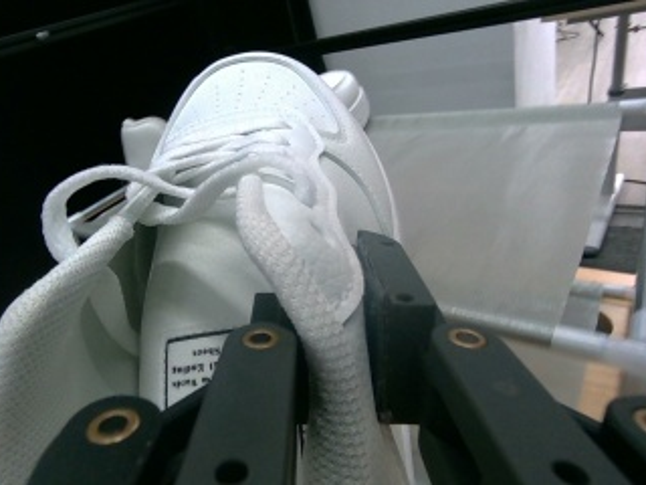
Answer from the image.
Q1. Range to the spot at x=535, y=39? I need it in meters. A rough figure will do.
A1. 1.68 meters

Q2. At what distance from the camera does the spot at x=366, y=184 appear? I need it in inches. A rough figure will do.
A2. 6 inches

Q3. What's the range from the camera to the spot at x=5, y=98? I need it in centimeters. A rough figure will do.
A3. 101 centimeters

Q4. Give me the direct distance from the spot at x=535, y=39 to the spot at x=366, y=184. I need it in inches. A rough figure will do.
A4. 74 inches

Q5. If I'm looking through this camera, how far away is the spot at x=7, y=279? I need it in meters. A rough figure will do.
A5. 1.08 meters

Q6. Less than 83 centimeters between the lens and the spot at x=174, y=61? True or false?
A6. false

